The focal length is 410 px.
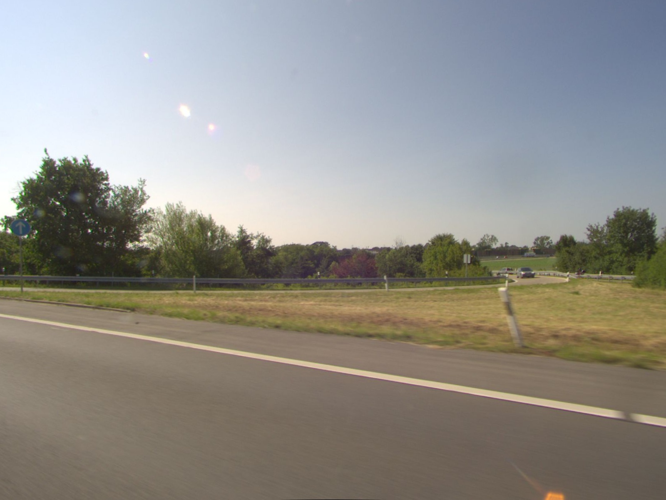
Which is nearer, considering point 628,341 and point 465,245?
point 628,341

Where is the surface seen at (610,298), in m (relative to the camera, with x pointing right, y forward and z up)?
(17.41, 25.74, -2.93)

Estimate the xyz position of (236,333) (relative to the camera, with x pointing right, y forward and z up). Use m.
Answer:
(-2.05, 8.61, -1.71)

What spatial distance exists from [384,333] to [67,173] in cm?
3340

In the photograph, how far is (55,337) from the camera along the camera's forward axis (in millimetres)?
7899

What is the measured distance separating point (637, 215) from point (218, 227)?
6223 cm

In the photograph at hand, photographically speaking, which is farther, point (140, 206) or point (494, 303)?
point (140, 206)

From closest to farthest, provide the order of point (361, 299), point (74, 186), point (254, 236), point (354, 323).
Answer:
point (354, 323)
point (361, 299)
point (74, 186)
point (254, 236)

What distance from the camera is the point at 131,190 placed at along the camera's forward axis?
32.5 meters

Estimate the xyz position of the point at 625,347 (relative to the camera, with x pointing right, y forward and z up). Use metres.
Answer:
(5.81, 8.12, -1.86)

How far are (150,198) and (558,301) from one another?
103 ft

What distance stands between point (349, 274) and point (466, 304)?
52.1ft

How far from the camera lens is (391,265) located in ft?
241

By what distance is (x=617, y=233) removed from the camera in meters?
64.6

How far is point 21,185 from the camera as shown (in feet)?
103

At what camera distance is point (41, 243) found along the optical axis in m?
32.4

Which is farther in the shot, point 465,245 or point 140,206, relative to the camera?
point 465,245

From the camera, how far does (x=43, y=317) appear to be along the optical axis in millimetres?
10815

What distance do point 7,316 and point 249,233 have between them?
3123 cm

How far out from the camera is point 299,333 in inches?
343

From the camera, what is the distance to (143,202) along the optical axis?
109 feet

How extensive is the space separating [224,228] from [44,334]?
2473 cm

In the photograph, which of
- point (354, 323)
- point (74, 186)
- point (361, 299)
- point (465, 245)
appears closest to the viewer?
point (354, 323)
